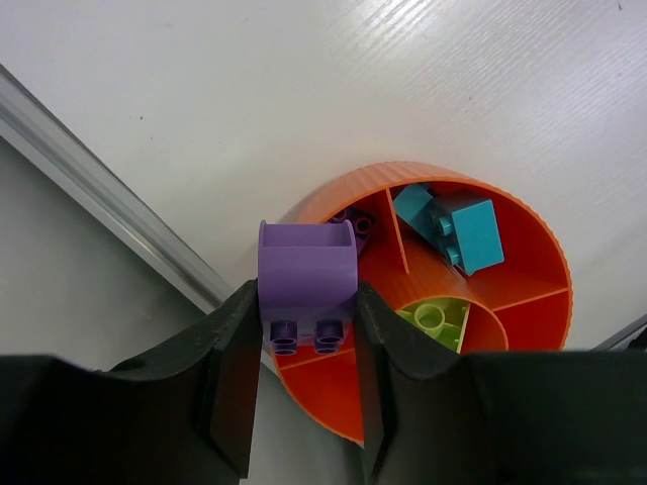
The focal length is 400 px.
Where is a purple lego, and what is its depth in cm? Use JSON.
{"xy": [306, 260], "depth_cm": 13.3}
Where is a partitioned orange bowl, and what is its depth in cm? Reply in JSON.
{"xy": [520, 297], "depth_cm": 19.0}
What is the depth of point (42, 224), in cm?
28.7
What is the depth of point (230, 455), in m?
0.090
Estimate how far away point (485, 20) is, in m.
0.233
